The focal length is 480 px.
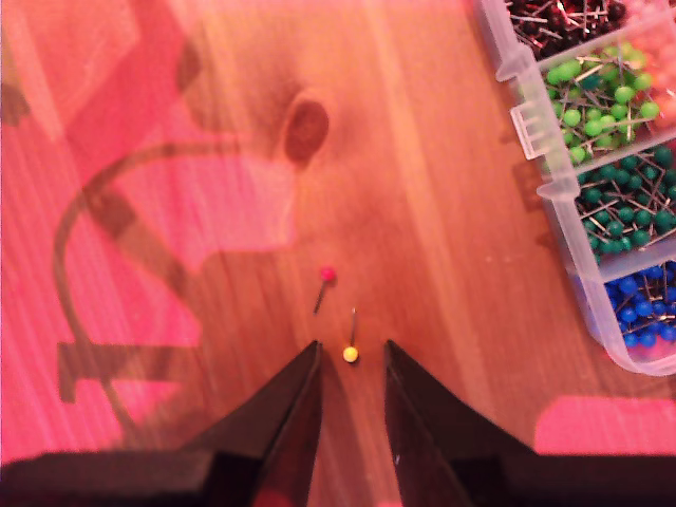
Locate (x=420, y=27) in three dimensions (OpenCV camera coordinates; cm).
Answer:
(1.9, -5.8, 12.3)

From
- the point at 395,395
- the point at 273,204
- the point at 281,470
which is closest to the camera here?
the point at 281,470

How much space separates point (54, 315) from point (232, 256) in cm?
5.6

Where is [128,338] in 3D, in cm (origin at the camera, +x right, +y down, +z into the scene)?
(-6.2, 2.4, 13.8)

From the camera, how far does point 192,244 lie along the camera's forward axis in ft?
0.438

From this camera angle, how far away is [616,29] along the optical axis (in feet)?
0.369

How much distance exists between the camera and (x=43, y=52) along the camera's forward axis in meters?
0.131

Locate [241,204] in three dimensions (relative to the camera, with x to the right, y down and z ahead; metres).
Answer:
(-0.029, -0.014, 0.131)

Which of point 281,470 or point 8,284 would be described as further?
point 8,284

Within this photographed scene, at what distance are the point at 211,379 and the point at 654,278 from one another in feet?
0.393

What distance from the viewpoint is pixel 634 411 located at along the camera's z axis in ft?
0.424

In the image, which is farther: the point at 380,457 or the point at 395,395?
the point at 380,457

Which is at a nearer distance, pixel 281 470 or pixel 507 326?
pixel 281 470

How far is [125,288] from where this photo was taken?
0.136 m

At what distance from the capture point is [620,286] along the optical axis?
0.117 metres

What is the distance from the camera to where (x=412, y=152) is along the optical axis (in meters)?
0.126

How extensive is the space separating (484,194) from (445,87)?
0.030 meters

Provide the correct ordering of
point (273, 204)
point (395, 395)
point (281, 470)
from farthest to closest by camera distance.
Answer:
point (273, 204)
point (395, 395)
point (281, 470)

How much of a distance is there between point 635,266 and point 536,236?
2.5cm

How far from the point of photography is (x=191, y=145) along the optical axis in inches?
5.13

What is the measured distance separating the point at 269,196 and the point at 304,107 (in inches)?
1.01

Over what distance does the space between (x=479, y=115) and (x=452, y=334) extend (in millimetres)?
58

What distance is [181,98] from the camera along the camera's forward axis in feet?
0.424
